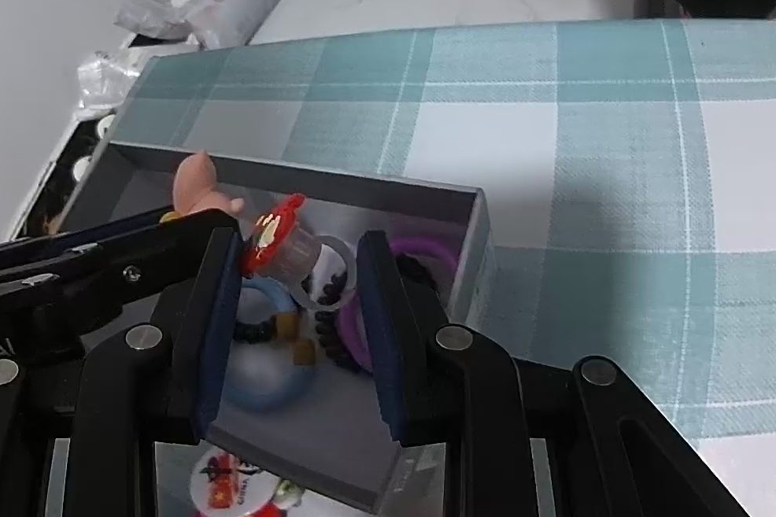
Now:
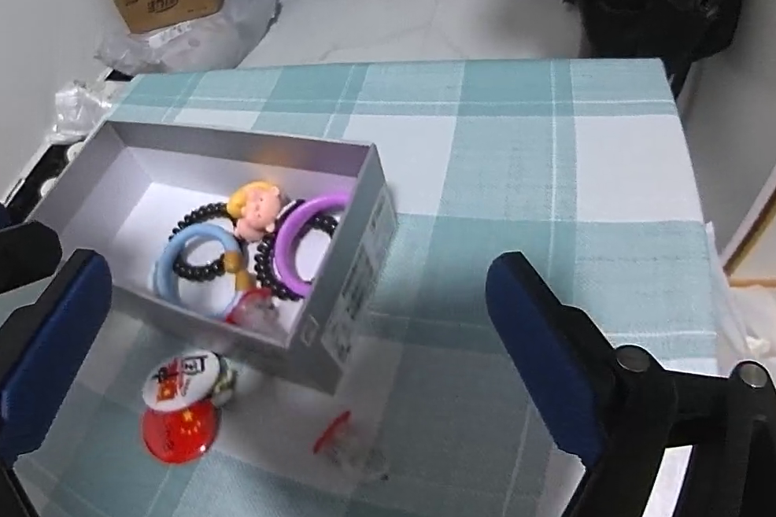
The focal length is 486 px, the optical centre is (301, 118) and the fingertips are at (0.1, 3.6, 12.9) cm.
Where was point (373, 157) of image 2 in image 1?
[480, 207]
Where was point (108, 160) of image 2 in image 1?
[120, 188]
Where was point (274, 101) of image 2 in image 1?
[320, 86]
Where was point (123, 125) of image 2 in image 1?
[131, 150]
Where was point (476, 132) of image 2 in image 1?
[583, 126]
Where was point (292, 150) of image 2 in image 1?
[369, 191]
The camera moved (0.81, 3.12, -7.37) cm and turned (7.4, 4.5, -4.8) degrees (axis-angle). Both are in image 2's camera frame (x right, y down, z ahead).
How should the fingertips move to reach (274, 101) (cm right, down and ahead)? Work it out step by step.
In image 1: (320, 86)
Lens distortion: small
Without the rotation = (320, 86) rotated by (-7.4, -4.5, 4.8) degrees = (282, 149)
Disparity in y = 149 - 101 = 48 px
Pixels from centre = 149 - 118 = 31 px
Depth = (focal length * move down - pixels from centre * move ahead) / disparity = (486 * 3.12 - 31 * (-7.37)) / 48 = (1516.32 - (-228.47)) / 48 = 1744.79 / 48 = 36.3 cm
Right of the camera = (x - centre x) * depth / focal length = (274 - 301) * 36.3 / 486 = -2.0 cm
Down from the camera = (y - centre y) * depth / focal length = (101 - 118) * 36.3 / 486 = -1.3 cm
From the fingertips = (right, down, depth) - fingertips = (-2.0, -1.3, 36.3) - (0.1, 3.6, 12.9) = (-2.1, -4.9, 23.4) cm
Between the fingers? no
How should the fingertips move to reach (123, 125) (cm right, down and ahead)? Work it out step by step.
In image 1: (131, 150)
Lens distortion: small
Without the rotation = (131, 150) rotated by (-7.4, -4.5, 4.8) degrees = (79, 199)
Disparity in y = 199 - 125 = 74 px
Pixels from centre = 199 - 118 = 81 px
Depth = (focal length * move down - pixels from centre * move ahead) / disparity = (486 * 3.12 - 81 * (-7.37)) / 74 = (1516.32 - (-596.97)) / 74 = 2113.29 / 74 = 28.6 cm
Right of the camera ≈ -11.0 cm
Down from the camera ≈ 0.4 cm
From the fingertips = (right, down, depth) - fingertips = (-11.0, 0.4, 28.6) - (0.1, 3.6, 12.9) = (-11.1, -3.2, 15.7) cm
Between the fingers? no
